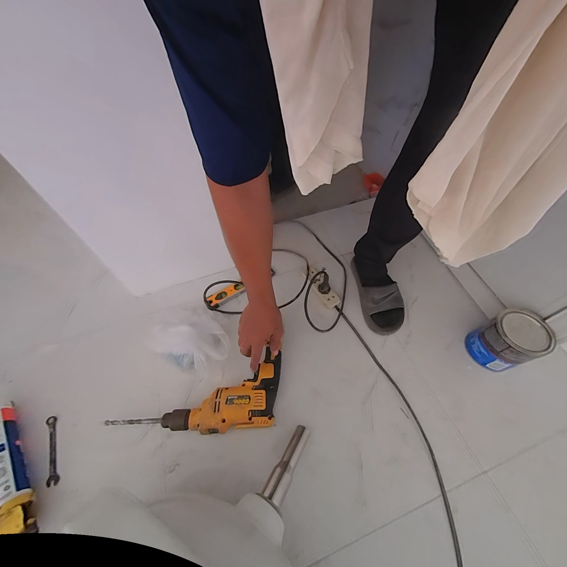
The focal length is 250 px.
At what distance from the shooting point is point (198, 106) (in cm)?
28.4

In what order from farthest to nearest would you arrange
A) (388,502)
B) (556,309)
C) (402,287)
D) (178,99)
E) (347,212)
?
1. (347,212)
2. (402,287)
3. (178,99)
4. (556,309)
5. (388,502)

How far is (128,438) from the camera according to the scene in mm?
551

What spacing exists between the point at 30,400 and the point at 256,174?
0.800 m

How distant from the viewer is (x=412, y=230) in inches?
22.67

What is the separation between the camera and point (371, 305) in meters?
0.661

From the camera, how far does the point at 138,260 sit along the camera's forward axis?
2.192ft

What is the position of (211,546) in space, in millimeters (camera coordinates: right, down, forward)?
(-113, 411, 385)

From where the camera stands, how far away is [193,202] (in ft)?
2.389

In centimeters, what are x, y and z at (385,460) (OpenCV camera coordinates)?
(21.0, 36.4, 50.8)

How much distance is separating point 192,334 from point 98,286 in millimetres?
453

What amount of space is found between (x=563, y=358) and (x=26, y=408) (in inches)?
53.37

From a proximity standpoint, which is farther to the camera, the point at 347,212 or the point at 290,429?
the point at 347,212

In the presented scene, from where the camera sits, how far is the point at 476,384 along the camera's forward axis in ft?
1.952

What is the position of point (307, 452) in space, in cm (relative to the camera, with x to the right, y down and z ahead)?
(5.0, 35.2, 51.5)

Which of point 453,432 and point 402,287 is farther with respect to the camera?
point 402,287

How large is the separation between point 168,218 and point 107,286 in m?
0.326

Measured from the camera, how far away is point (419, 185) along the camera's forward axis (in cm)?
16.7

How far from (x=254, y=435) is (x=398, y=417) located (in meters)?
0.322

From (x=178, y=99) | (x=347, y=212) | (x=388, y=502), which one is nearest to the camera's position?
(x=388, y=502)

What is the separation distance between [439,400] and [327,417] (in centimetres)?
26.4

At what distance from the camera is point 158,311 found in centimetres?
70.8

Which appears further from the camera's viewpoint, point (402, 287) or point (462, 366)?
point (402, 287)
